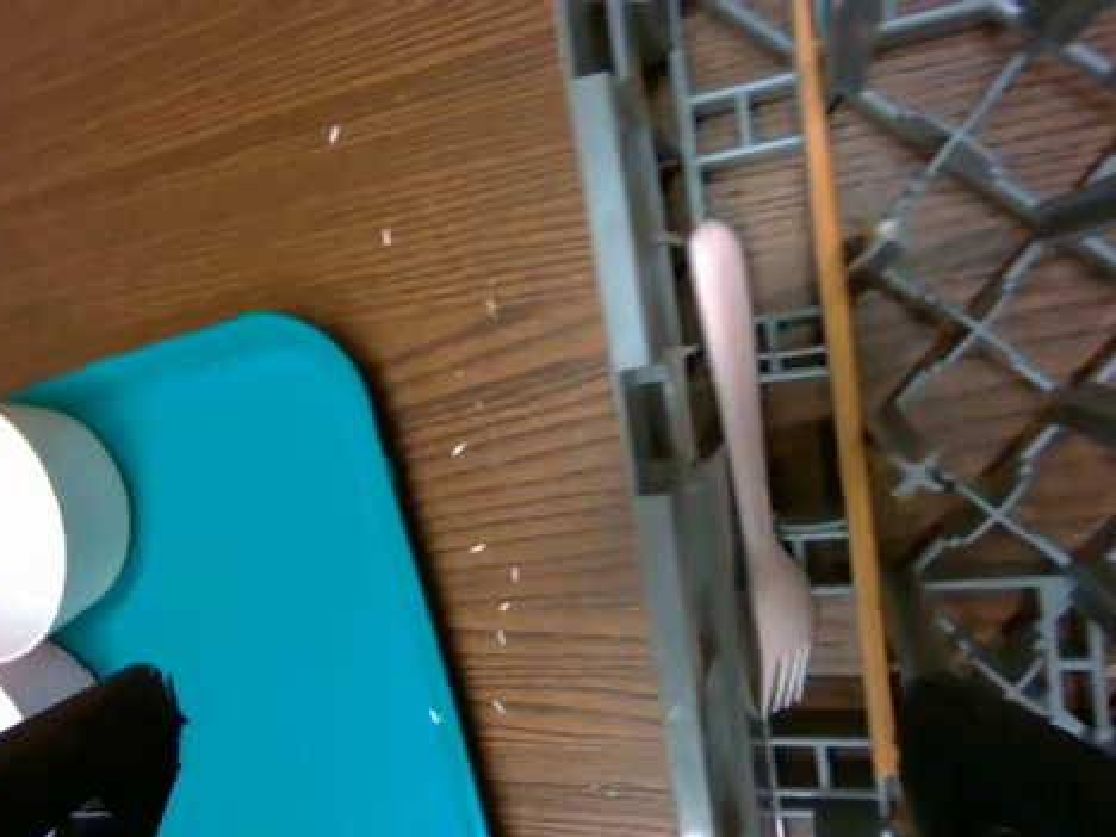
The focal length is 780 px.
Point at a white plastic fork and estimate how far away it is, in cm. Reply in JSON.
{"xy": [749, 478], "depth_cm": 24.3}
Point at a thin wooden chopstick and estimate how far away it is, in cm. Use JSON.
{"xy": [845, 430], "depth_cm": 22.7}
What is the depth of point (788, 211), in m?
0.253
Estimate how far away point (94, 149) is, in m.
0.345
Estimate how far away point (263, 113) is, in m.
0.314
